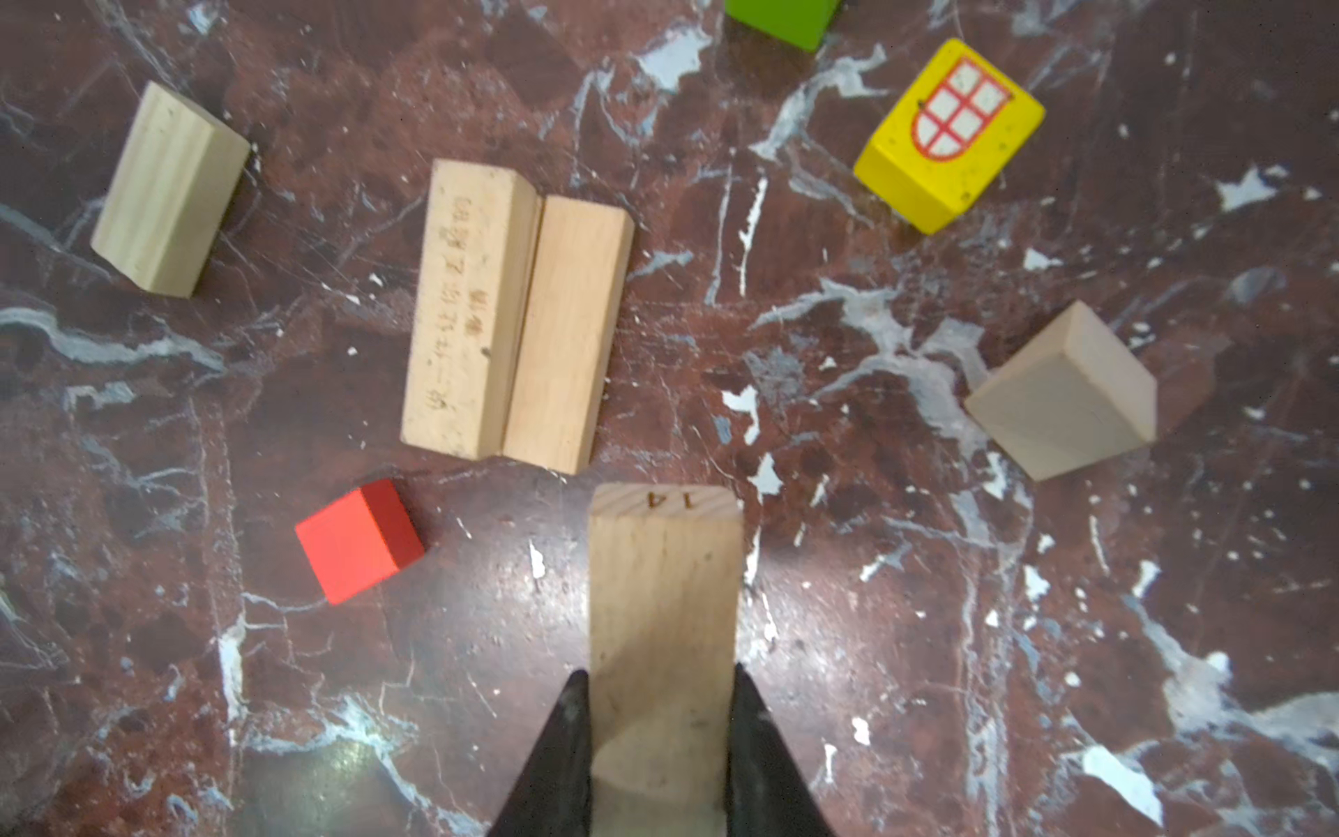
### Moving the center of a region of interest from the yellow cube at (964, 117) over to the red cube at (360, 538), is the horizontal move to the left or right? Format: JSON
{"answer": "left"}

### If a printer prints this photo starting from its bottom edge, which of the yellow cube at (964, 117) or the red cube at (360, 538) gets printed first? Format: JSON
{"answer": "the red cube"}

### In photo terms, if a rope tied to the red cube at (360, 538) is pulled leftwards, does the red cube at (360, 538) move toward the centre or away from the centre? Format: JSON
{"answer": "away from the centre"}

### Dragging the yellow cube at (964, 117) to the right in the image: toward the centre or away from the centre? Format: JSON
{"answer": "away from the centre"}

